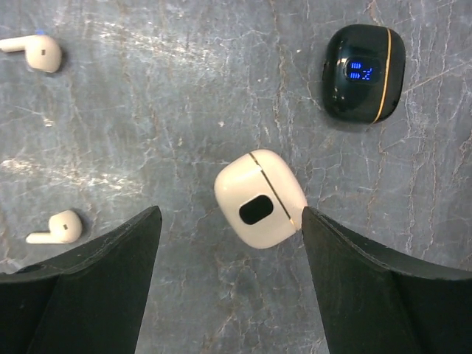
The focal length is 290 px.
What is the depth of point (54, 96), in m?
0.157
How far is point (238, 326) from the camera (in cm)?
18.7
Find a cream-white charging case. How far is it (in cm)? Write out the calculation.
Position in the image: (261, 199)
Edges: (237, 159), (285, 238)
Span in the image = √((285 − 237)² + (238 − 159)²) = 92 px
Real span ≈ 5.2 cm
Distance from the camera = focal length × real span ÷ span in the image = 290 × 5.2 ÷ 92 = 16.4 cm
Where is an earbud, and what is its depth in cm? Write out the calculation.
Position in the image: (43, 53)
Edges: (27, 62), (35, 35)
Span in the image = √((35 − 27)² + (62 − 35)²) = 28 px
Real span ≈ 1.4 cm
Distance from the camera = focal length × real span ÷ span in the image = 290 × 1.4 ÷ 28 = 14.5 cm
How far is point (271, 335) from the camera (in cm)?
19.1
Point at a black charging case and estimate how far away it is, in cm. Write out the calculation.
Position in the image: (366, 57)
Edges: (357, 122), (369, 25)
Span in the image = √((369 − 357)² + (122 − 25)²) = 98 px
Real span ≈ 5.1 cm
Distance from the camera = focal length × real span ÷ span in the image = 290 × 5.1 ÷ 98 = 15.1 cm
